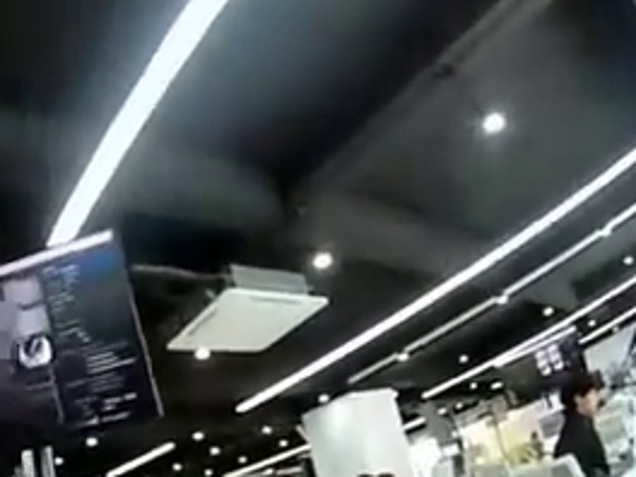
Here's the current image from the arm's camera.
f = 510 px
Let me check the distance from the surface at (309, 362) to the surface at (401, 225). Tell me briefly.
Roughly 1.98 m in a straight line.
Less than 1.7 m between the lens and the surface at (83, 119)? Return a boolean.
false
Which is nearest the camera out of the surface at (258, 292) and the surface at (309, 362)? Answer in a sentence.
The nearer one is the surface at (258, 292).
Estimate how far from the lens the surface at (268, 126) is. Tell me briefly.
Close to 2.78 m.
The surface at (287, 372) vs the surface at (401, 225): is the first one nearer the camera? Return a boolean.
false
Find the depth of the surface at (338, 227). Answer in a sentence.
The surface at (338, 227) sits about 3.58 m away.
